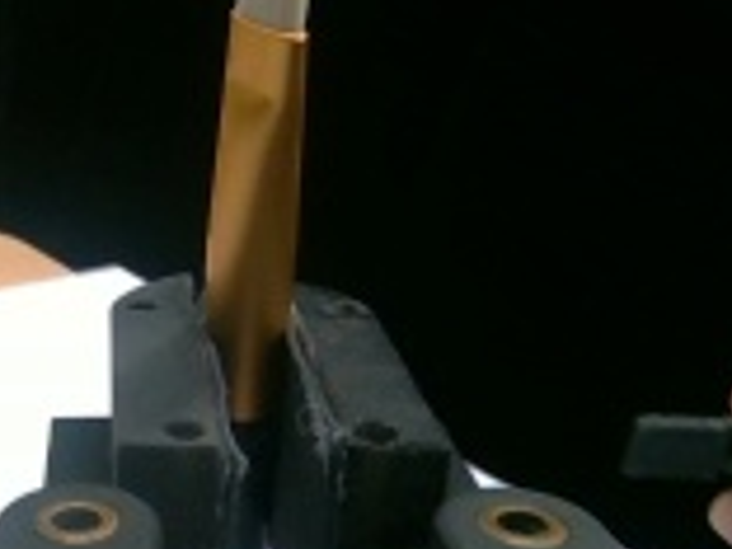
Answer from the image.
Of the spot at pixel 330,25 and the spot at pixel 316,476, the camera is farther from the spot at pixel 330,25.
Comparing the gold-brown pencil at 255,166 with the spot at pixel 340,16, the object at greater depth is the spot at pixel 340,16.
The Euclidean distance from the spot at pixel 316,476 to the gold-brown pencil at 255,166 measures 0.029 meters.
In the depth comparison of the spot at pixel 152,335 and the spot at pixel 63,297, the closer one is the spot at pixel 152,335.
The camera is separated from the spot at pixel 410,326 by 1.284 meters.
Measured from the camera, the spot at pixel 382,114 is 1.279 meters away.
Measured in 3D, the distance from the spot at pixel 330,25 to the spot at pixel 410,326 is 0.380 meters.
